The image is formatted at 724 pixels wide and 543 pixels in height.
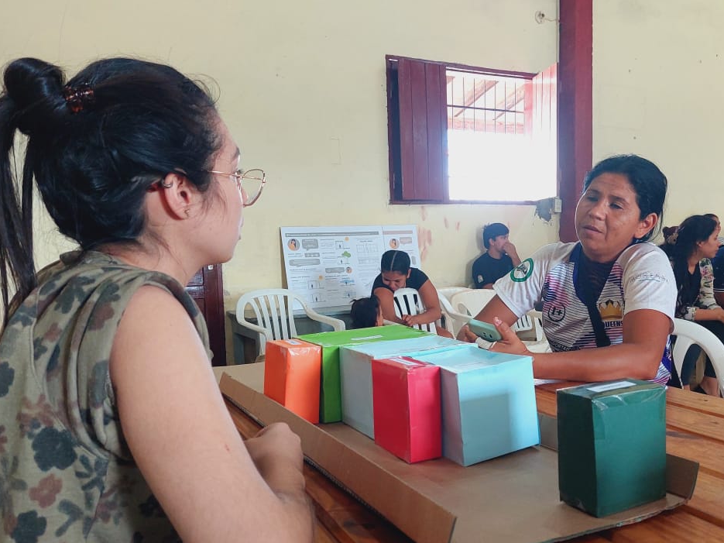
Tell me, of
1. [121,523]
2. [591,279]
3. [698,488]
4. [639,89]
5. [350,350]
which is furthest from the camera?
[639,89]

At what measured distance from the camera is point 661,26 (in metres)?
5.12

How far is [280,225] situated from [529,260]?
2.51 m

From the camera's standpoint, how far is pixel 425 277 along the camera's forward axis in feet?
12.5

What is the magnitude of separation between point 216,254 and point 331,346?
0.32 metres

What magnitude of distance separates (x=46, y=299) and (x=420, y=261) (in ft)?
12.5

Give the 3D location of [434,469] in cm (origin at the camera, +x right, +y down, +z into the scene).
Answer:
(10, 27, 77)

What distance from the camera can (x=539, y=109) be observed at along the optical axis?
4.65 metres

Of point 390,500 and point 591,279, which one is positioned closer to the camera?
point 390,500

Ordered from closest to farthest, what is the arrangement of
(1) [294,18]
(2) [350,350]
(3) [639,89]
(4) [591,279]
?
(2) [350,350] < (4) [591,279] < (1) [294,18] < (3) [639,89]

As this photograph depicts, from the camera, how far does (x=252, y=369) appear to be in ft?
4.88

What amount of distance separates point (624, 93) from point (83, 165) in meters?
5.22

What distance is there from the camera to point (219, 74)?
3.85 meters

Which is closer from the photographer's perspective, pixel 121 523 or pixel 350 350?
pixel 121 523

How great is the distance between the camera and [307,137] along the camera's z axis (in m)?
4.06

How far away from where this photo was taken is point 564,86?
4697mm

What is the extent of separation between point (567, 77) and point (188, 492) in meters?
4.89

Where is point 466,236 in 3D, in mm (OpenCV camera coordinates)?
(822, -271, 4456)

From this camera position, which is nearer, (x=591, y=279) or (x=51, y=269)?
(x=51, y=269)

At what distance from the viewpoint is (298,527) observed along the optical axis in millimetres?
540

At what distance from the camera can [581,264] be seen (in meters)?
1.59

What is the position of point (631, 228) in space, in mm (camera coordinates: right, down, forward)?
(740, -117, 1534)

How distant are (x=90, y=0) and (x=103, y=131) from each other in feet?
11.7
